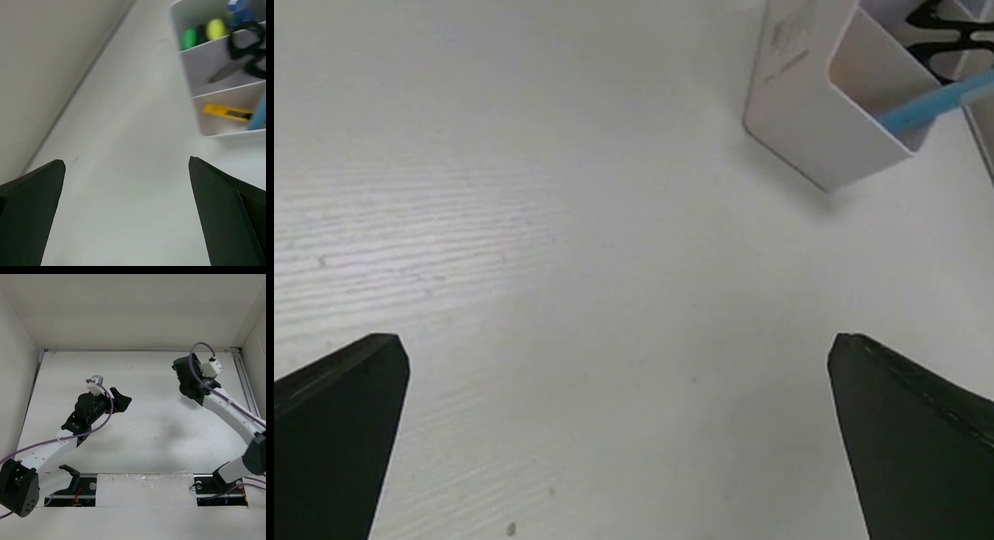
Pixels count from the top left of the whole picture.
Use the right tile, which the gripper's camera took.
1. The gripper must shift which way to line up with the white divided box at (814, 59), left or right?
Right
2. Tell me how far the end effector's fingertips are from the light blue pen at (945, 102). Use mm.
About 372 millimetres
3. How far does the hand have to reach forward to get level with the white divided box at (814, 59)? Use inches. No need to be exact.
About 11 inches
